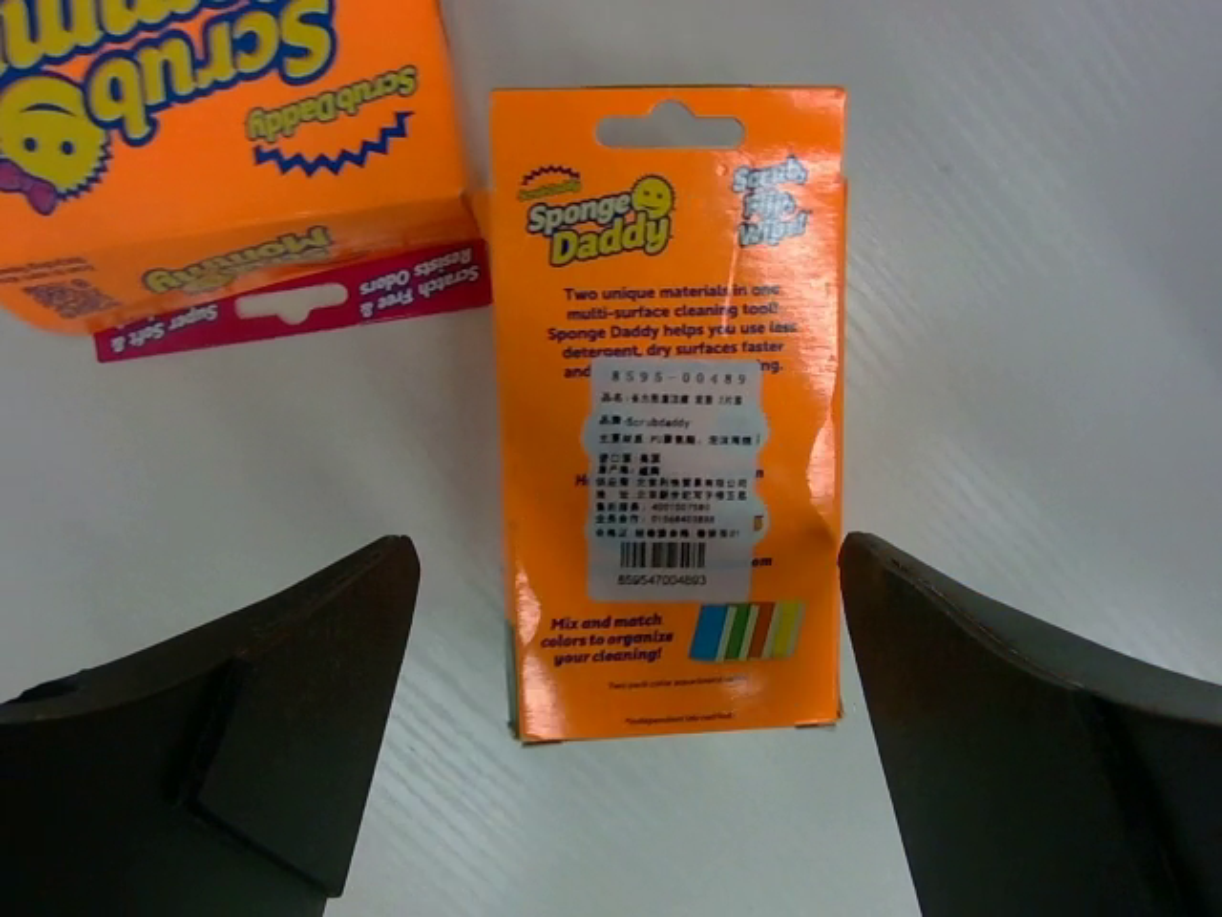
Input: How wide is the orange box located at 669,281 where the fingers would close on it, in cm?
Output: About 6.8 cm across.
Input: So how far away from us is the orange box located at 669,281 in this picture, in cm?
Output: Close to 14.4 cm.
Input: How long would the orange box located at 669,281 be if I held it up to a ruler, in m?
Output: I'd say 0.129 m.
